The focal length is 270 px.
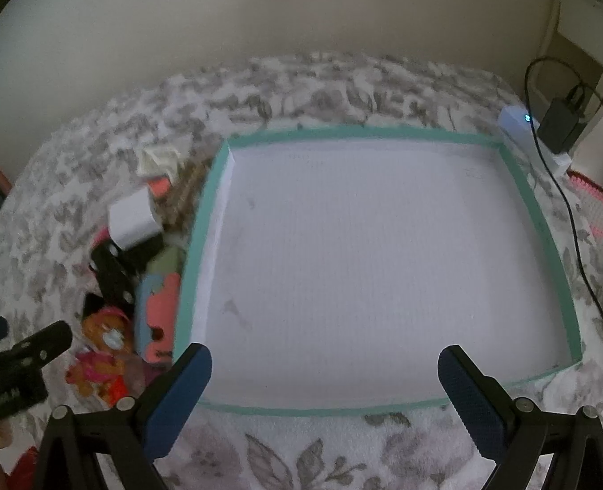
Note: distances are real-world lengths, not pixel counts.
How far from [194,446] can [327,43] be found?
617 millimetres

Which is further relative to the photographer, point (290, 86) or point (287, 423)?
point (290, 86)

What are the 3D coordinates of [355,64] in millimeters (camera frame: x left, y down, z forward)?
(-82, -300, 376)

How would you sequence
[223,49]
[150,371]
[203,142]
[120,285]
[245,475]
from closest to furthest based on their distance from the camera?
[245,475], [150,371], [120,285], [203,142], [223,49]

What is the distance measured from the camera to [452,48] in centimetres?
37.7

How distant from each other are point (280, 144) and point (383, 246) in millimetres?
140

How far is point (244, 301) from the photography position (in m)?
0.196

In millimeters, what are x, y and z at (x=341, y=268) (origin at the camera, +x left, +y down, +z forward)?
(-29, 17, 199)

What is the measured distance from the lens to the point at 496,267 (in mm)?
181

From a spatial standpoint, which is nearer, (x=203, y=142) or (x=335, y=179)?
(x=335, y=179)

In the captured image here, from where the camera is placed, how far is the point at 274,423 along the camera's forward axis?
0.152m

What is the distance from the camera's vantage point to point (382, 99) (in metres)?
0.309

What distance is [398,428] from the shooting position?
13.9cm

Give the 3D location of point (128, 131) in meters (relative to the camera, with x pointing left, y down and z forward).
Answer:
(0.299, -0.198, 0.372)

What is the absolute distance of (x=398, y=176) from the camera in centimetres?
23.7

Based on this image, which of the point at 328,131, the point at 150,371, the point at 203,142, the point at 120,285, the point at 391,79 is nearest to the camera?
the point at 150,371

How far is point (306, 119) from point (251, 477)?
34.6 cm

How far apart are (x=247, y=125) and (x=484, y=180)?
273mm

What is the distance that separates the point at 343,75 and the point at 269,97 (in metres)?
0.124

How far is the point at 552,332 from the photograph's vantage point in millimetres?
144

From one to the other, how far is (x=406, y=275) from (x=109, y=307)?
0.236m

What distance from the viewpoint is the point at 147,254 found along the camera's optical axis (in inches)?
8.26

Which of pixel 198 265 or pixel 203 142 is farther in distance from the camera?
pixel 203 142
